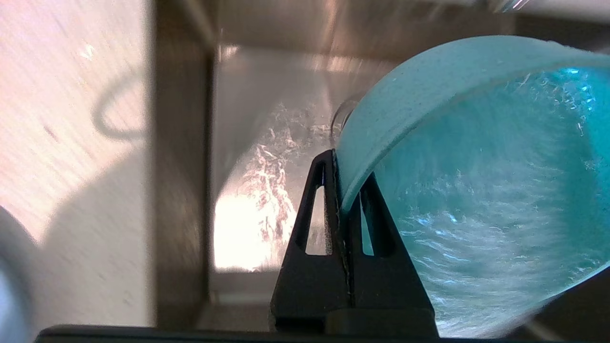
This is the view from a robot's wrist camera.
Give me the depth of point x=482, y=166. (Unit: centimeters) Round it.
About 15 cm.
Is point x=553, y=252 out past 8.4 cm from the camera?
Yes.
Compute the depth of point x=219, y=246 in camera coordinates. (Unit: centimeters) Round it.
About 45 cm.
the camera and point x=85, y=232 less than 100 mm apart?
No.
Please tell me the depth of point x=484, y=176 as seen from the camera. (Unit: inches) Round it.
About 6 in.
